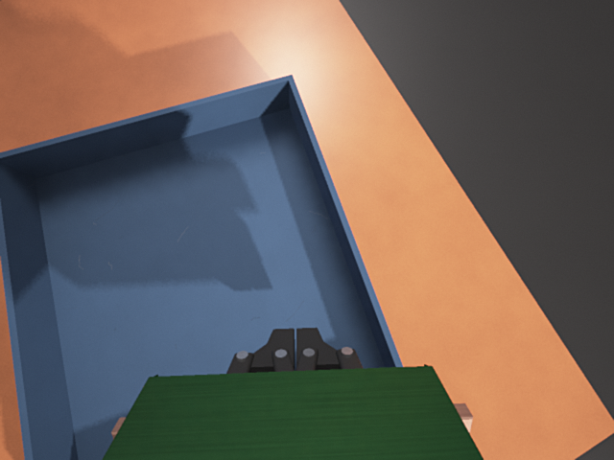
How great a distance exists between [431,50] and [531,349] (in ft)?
0.629

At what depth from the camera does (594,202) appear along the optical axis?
19.4cm

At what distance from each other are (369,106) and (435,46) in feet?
0.220

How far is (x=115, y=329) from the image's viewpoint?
0.540 feet

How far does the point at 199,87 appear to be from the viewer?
0.666 ft

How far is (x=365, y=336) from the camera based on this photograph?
16.7 centimetres

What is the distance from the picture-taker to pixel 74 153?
0.173 metres

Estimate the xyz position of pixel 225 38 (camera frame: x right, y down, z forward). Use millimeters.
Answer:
(-53, -125, 212)

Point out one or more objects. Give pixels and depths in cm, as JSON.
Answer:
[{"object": "tray", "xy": [171, 258], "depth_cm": 17.4}]

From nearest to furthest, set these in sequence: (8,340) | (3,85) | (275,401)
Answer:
(275,401), (8,340), (3,85)

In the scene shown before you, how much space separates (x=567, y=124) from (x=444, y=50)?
9.1cm

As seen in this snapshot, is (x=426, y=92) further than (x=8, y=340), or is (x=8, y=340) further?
(x=426, y=92)

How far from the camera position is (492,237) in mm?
185

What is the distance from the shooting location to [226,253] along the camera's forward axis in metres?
0.175

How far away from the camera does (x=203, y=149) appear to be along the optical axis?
0.190m

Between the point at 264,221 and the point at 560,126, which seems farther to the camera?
the point at 560,126

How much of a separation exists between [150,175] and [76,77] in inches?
3.40

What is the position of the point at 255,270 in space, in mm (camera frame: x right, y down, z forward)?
(-27, 22, 174)
